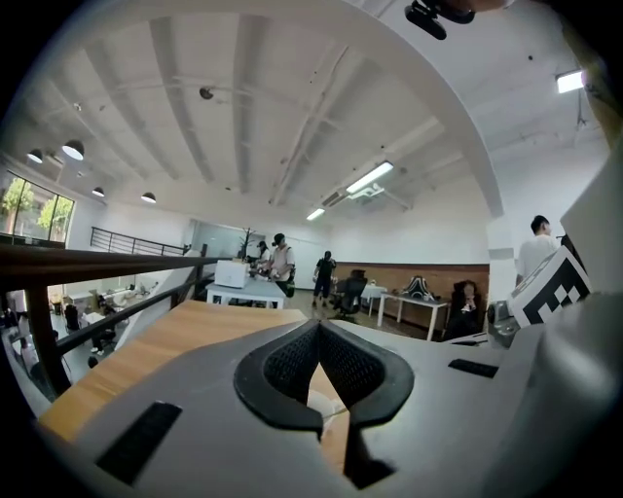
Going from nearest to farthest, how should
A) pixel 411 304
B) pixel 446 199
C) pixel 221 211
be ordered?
pixel 446 199
pixel 411 304
pixel 221 211

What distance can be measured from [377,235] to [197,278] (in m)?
4.074

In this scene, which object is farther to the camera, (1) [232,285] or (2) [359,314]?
(2) [359,314]

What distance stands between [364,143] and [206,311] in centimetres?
313.1

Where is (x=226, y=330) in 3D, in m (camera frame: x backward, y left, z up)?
(-0.558, 0.399, -0.372)

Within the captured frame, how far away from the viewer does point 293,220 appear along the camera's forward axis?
19.156 feet

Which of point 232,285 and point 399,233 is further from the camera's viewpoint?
point 399,233

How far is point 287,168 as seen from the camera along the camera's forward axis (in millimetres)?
3235

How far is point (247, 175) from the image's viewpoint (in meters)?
3.984

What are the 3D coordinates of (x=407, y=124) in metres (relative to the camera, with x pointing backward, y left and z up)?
(-1.653, -1.436, 1.918)

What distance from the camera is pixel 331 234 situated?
6.249 metres

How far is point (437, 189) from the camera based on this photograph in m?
2.476

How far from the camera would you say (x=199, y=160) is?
3.147 metres

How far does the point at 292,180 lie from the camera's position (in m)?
3.916

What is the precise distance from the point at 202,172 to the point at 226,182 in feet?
2.950

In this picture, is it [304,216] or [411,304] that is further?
[304,216]

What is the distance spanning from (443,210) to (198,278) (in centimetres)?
399.0

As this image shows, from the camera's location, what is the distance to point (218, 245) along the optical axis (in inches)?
198.23

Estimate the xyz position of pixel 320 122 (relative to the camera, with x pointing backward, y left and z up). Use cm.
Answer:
(-192.6, -9.7, 202.2)

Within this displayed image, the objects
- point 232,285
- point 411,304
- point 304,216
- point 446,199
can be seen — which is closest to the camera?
point 232,285

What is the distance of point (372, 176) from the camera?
93.13 inches

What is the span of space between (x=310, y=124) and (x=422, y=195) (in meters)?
2.796

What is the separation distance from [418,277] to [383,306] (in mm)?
928
